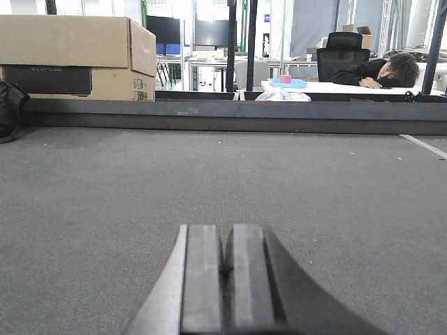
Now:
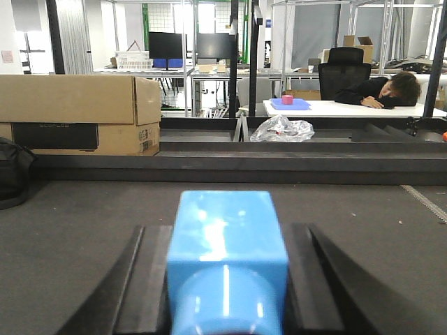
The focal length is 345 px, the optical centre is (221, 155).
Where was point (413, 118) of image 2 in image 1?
[412, 93]
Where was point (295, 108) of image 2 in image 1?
[293, 86]
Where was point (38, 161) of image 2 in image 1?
[29, 104]
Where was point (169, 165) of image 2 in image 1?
[164, 111]
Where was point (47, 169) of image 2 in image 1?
[38, 115]
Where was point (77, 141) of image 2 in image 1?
[69, 86]
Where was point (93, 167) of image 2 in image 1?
[86, 112]
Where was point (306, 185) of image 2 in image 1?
[303, 133]
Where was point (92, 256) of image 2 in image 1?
[82, 176]
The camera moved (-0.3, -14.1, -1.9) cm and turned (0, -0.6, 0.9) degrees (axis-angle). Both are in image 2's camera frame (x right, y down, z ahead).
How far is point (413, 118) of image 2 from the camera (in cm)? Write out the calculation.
Match in image 1: (412, 93)
Lens distortion: small
Corrected for the turn = (412, 93) rotated by (0, 0.6, -0.9) degrees = (416, 90)
Parallax in y = 90 - 118 = -28 px
Pixels from centre = 90 - 155 = -65 px
Depth = (focal length · move down - pixels from centre · move ahead) / parallax = (345 · (-14.1) - (-65) · (-1.9)) / (-28) = (-4864.5 - 123.5) / (-28) = -4988 / (-28) = 178.1 cm
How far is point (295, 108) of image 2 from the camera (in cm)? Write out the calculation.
Match in image 1: (293, 86)
Lens distortion: small
Corrected for the turn = (293, 86) rotated by (0, 0.6, -0.9) degrees = (296, 85)
Parallax in y = 85 - 108 = -23 px
Pixels from centre = 85 - 155 = -70 px
Depth = (focal length · move down - pixels from centre · move ahead) / parallax = (345 · (-14.1) - (-70) · (-1.9)) / (-23) = (-4864.5 - 133) / (-23) = -4997.5 / (-23) = 217.3 cm
